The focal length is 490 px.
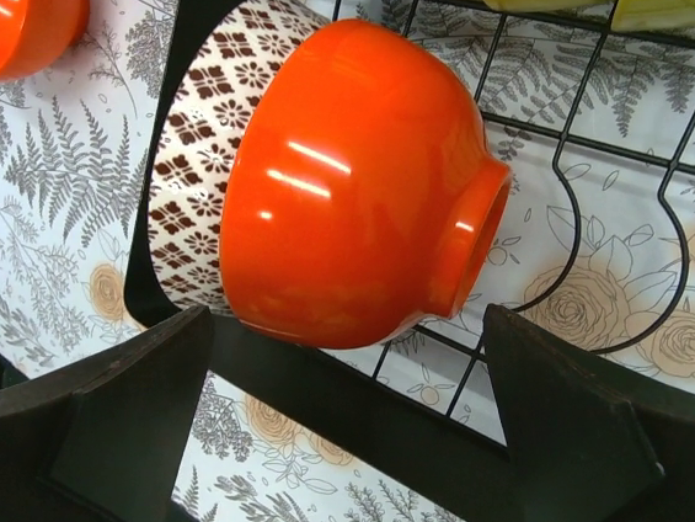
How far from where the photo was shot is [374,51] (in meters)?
0.129

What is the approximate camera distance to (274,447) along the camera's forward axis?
0.927 ft

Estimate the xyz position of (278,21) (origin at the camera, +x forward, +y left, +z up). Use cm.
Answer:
(13.5, 1.9, 6.7)

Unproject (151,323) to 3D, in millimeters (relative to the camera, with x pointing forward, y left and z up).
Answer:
(208, 84, -27)

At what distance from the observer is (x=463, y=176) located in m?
0.133

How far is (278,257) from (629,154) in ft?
0.460

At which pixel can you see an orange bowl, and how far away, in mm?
(351, 188), 119 mm

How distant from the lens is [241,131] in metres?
0.124

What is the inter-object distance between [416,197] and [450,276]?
0.087 feet

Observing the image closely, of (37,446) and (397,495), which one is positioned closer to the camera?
(37,446)

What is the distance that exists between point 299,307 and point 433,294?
40mm

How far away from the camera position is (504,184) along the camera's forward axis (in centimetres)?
14.5

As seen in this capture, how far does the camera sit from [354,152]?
0.119m

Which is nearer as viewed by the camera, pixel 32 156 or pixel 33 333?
pixel 32 156

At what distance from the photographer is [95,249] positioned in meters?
0.331

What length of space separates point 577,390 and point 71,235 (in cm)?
35.0

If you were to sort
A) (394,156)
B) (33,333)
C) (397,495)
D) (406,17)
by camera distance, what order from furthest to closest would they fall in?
1. (33,333)
2. (397,495)
3. (406,17)
4. (394,156)

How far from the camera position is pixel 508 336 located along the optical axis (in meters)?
0.124
